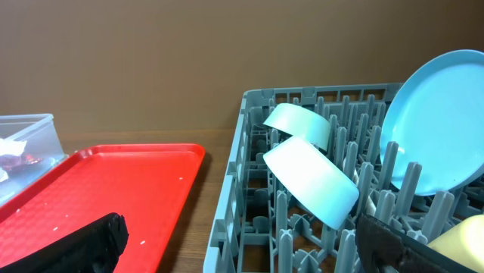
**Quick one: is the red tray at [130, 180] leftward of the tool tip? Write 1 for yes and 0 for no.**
1

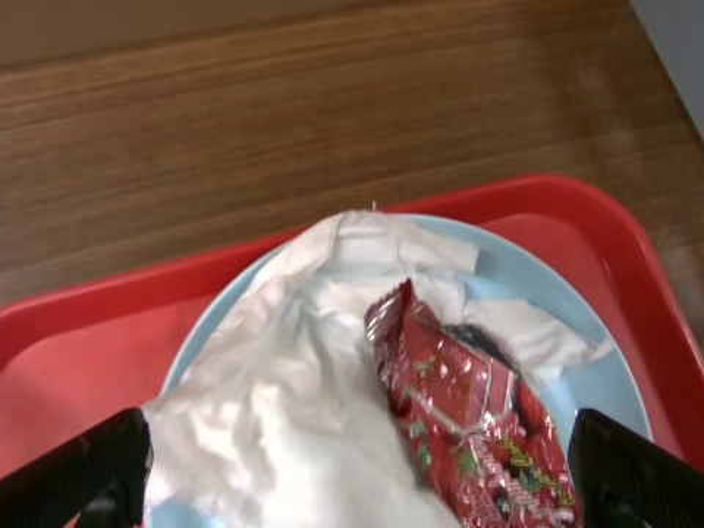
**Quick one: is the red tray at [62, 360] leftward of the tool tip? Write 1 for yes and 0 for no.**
1

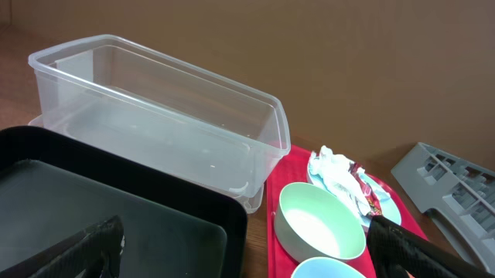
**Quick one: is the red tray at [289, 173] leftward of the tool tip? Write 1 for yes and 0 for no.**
0

